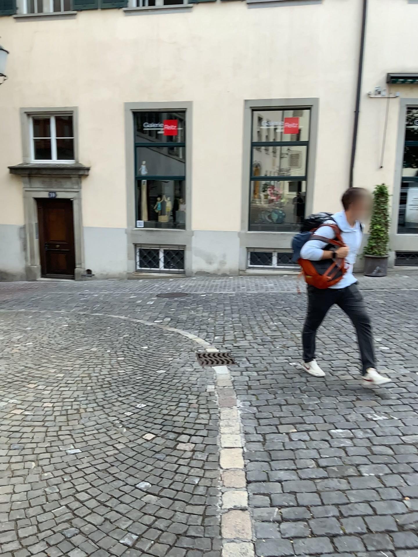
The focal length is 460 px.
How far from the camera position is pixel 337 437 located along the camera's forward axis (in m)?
3.06

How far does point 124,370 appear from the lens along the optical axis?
178 inches

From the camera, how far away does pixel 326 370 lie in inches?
172

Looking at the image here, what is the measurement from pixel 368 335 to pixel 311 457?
5.18ft

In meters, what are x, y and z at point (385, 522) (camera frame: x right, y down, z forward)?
(0.82, 1.15, 2.17)

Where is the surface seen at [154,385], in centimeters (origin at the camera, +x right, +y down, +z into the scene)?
(-49, 96, 412)

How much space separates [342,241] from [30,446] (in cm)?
284

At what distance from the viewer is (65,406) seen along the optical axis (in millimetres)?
3590

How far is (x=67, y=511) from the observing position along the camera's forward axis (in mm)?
2293

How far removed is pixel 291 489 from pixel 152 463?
83 cm

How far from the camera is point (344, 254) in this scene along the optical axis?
4.02 metres

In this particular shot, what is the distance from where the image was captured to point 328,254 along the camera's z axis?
3.92 metres

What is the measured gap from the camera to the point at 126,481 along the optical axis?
2568 millimetres

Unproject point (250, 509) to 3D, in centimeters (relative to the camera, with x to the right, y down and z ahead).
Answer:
(20, 116, 231)

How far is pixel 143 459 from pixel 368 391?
6.59 ft

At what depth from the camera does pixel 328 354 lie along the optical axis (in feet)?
15.8

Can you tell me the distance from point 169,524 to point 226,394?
5.74 ft

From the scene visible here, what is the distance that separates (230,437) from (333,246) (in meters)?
1.81
